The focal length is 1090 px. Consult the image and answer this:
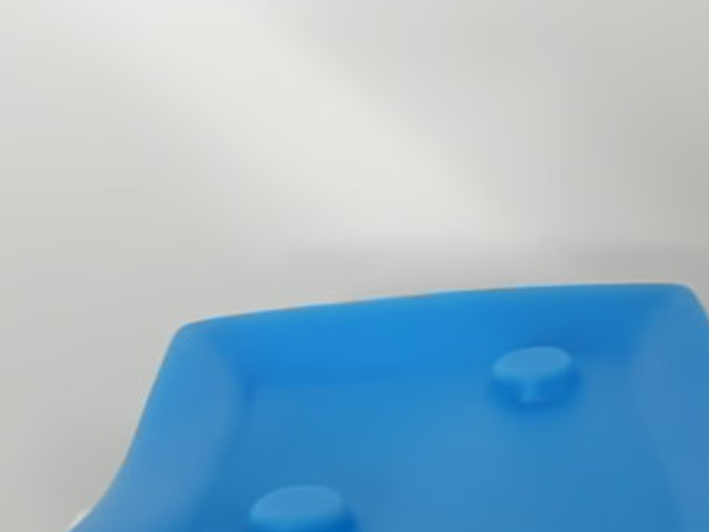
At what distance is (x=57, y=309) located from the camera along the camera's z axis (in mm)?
147

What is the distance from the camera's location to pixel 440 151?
0.448 feet

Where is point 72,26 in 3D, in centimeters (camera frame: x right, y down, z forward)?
(-3.4, -2.9, 13.6)

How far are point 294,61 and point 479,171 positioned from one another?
0.027 m

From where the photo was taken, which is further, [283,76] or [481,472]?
[283,76]

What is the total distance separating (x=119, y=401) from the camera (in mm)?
150

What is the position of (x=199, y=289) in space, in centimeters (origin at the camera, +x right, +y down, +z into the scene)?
(-2.0, 0.3, 14.5)

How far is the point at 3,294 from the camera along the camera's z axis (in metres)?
0.147

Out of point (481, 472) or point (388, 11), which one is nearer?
point (481, 472)

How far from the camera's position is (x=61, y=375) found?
15.0 cm

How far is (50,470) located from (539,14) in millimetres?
89

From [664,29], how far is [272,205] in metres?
0.054

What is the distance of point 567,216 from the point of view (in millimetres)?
138

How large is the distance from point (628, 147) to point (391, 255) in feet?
0.109

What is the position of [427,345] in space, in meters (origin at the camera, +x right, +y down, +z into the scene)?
(0.007, 0.008, 0.107)

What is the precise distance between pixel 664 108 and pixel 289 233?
50 mm

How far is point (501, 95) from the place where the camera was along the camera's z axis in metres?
0.134

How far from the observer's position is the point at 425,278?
0.465 ft

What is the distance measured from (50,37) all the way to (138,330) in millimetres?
39

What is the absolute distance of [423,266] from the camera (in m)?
0.141
